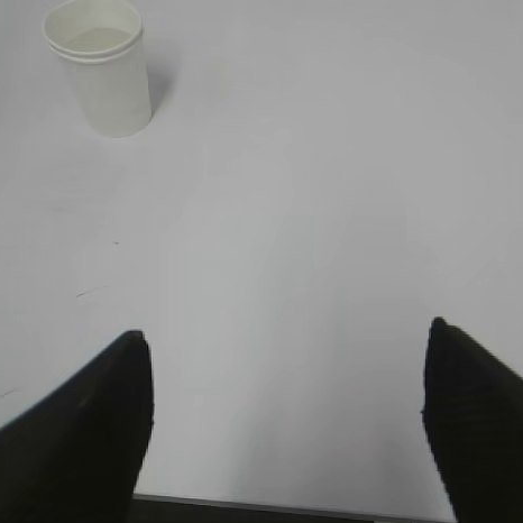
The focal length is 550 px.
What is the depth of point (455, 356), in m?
0.11
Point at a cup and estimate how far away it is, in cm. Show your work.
Location: (93, 34)
Edge pixels: (71, 82), (142, 46)
Span in pixels = √((142 - 71)² + (82 - 46)²) = 80 px
Actual span ≈ 5.9 cm
Depth = focal length · actual span / span in pixels = 550 · 5.9 / 80 = 40.6 cm
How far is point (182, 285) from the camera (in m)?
0.38
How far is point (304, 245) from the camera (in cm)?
40.3
